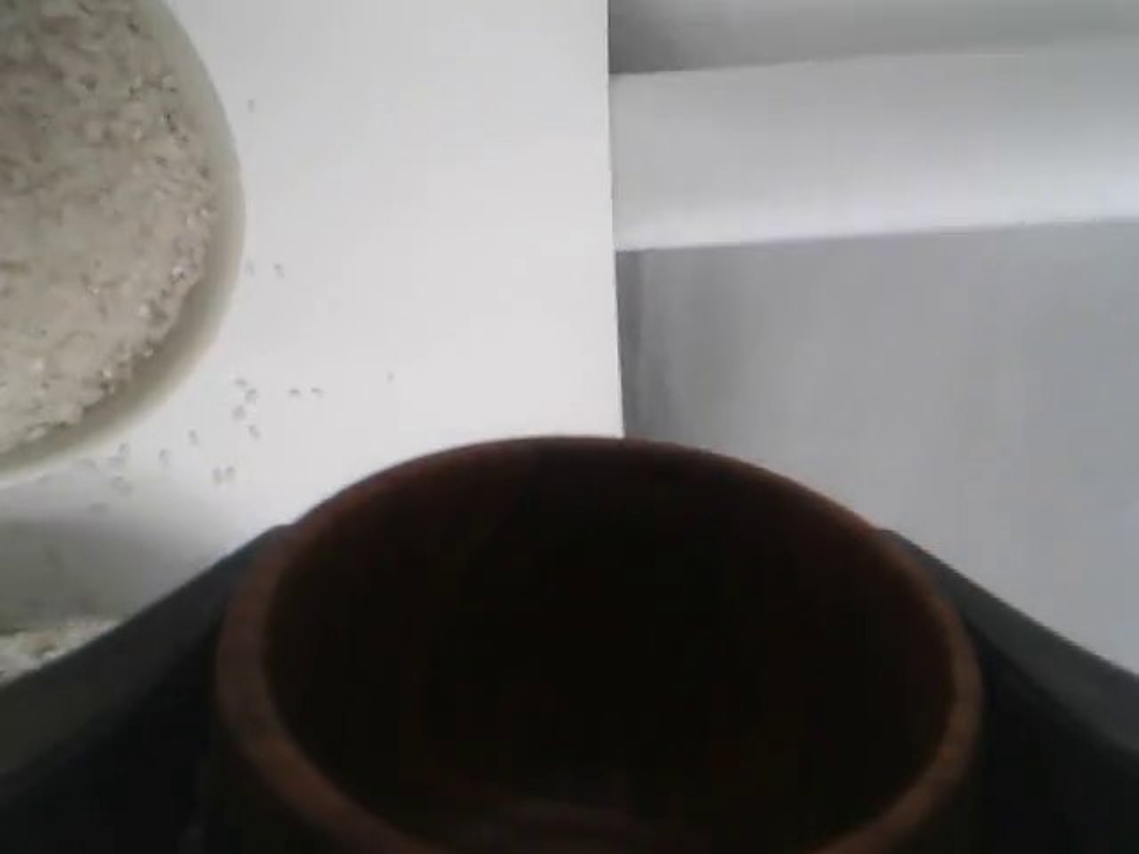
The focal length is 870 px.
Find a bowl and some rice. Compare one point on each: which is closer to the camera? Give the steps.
Bowl: at (760, 668), depth ≈ 11.7 cm
Rice: at (109, 200), depth ≈ 20.5 cm
Comparison: 11.7 < 20.5
Answer: bowl
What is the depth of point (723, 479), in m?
0.12
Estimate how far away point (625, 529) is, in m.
0.12
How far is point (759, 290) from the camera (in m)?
0.45
